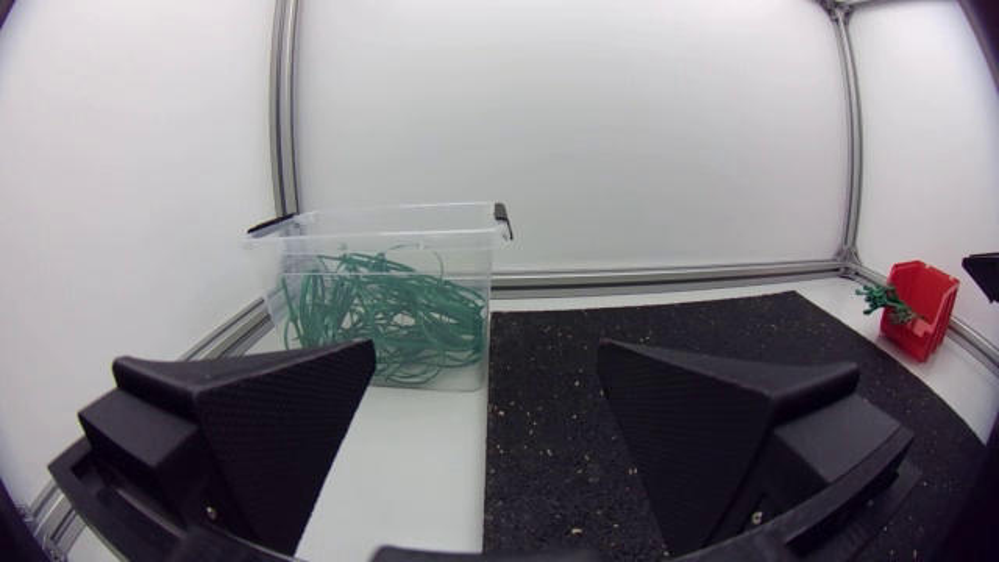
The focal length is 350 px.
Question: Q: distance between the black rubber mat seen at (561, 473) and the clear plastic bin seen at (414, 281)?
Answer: ~20.3 centimeters

